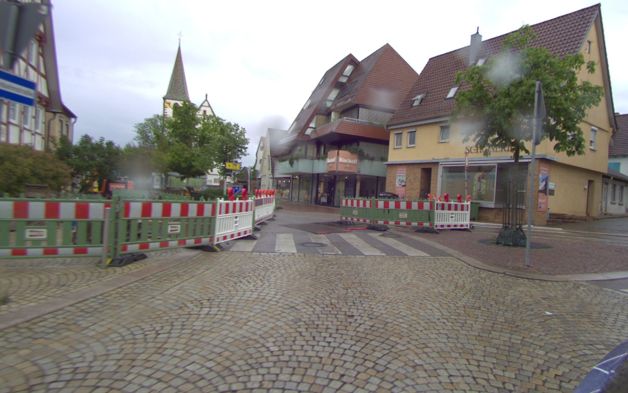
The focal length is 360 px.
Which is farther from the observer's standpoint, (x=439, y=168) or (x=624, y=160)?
(x=624, y=160)

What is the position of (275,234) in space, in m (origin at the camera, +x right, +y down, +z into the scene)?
(-1.17, 1.11, 10.80)

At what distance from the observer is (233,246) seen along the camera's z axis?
8372 mm

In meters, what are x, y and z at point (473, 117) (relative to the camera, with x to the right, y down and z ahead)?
(4.69, -2.25, 10.36)

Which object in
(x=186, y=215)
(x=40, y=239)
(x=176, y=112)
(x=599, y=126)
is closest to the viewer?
(x=186, y=215)

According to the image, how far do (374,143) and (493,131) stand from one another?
2158 centimetres

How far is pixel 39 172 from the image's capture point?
36.5 ft

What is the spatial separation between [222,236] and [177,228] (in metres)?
8.17

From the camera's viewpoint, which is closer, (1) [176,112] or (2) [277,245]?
(2) [277,245]

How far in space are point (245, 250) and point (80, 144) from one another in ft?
47.3

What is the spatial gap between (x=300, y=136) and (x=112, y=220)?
28.3 meters

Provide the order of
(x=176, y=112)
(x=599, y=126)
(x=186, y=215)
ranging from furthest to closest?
(x=176, y=112) → (x=599, y=126) → (x=186, y=215)

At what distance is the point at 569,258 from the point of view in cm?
750

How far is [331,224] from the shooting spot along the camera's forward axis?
14182mm

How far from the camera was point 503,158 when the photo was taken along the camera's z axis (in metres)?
19.4

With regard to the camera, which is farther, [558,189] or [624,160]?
[624,160]

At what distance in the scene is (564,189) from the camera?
19.5m

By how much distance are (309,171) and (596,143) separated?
21.5m

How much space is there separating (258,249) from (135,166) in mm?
36758

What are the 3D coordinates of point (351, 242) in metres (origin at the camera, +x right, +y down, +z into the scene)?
(1.02, 1.20, 9.72)

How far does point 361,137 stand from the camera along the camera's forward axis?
30.4m

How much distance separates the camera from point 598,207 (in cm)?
2186

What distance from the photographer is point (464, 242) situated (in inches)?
377
